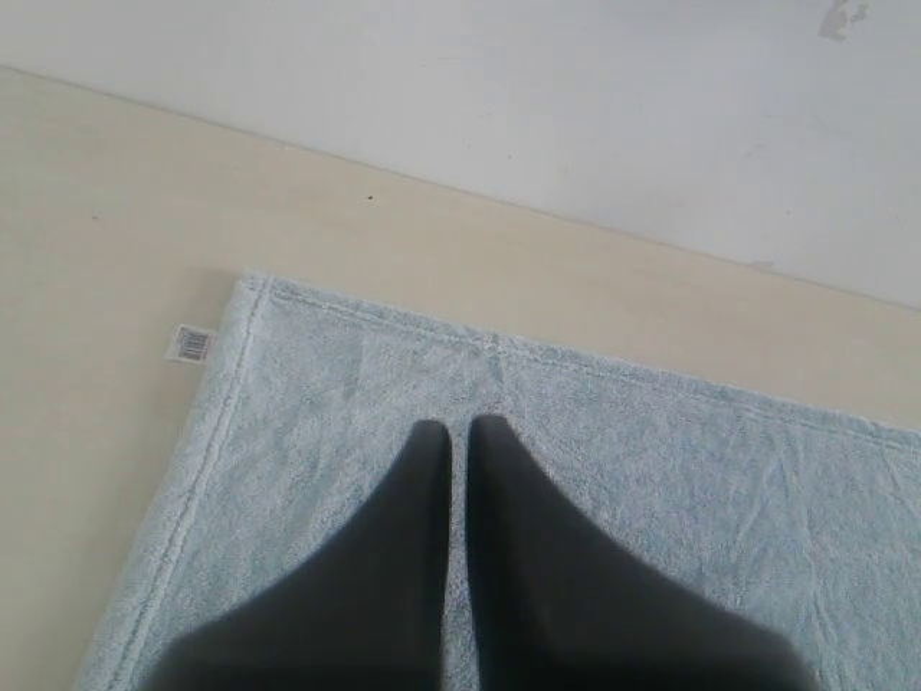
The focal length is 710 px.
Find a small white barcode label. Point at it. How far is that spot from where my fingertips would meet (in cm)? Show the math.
Where the fingertips would meet: pixel (468, 502), depth ~ 12.0 cm
Small white barcode label: pixel (193, 341), depth ~ 44.5 cm
Ahead = object depth - fingertip depth = 44.5 - 12.0 = 32.5 cm
Right of the fingertips ~ -16.7 cm
Down from the fingertips ~ -1.4 cm
Distance = sqrt(ahead**2 + right**2 + down**2) = sqrt(32.5**2 + (-16.7)**2 + (-1.4)**2) = 36.6 cm
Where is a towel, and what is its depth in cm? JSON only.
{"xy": [772, 504], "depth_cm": 46.7}
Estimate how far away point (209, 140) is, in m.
0.603
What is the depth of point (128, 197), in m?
0.526
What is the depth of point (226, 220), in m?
0.534
